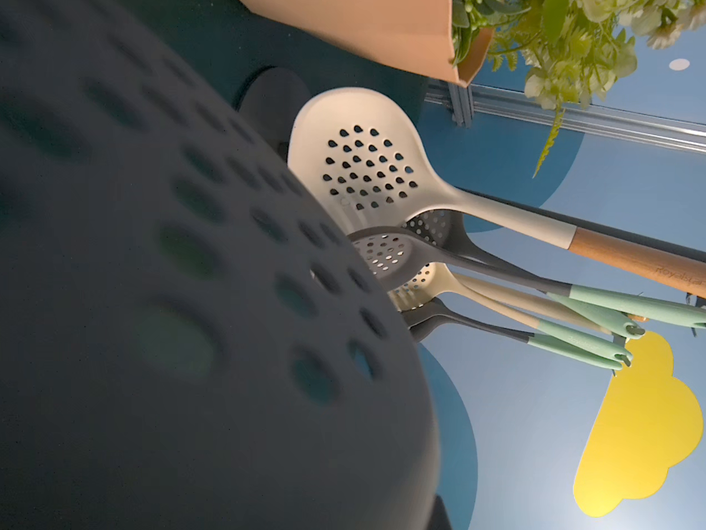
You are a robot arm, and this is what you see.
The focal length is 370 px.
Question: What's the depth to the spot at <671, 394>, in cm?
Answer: 59.4

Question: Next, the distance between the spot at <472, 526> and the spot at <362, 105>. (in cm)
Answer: 80.8

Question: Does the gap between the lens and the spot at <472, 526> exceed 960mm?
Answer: No.

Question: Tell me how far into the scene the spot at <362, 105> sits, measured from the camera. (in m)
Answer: 0.279

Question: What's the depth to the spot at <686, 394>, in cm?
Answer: 58.4

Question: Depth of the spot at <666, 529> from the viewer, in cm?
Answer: 58.5

